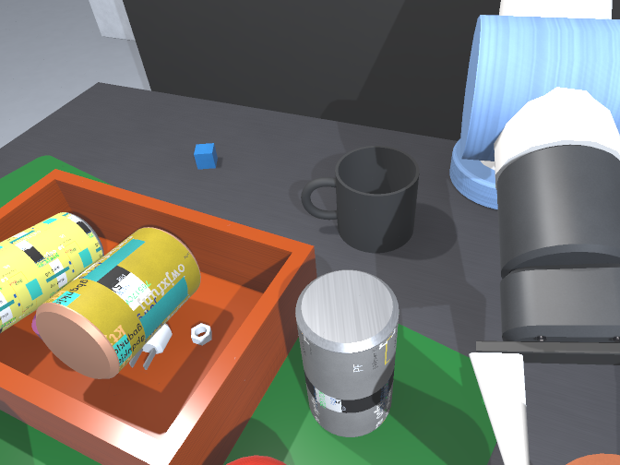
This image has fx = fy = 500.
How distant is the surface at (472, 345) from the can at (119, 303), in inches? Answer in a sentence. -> Going straight from the can at (119, 303) to the surface at (472, 345) covers 11.4 inches.
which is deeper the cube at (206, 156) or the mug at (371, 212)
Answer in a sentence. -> Comparing how far the cube at (206, 156) and the mug at (371, 212) are from the camera, the farther is the cube.
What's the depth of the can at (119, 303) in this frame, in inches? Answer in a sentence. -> From the viewpoint of this photo, the can at (119, 303) is 14.5 inches away.
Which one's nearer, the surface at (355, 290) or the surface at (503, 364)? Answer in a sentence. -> Of the surface at (503, 364) and the surface at (355, 290), the one nearer the lens is the surface at (503, 364).
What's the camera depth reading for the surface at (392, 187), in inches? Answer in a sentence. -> From the viewpoint of this photo, the surface at (392, 187) is 21.5 inches away.
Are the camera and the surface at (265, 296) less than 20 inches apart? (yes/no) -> Yes
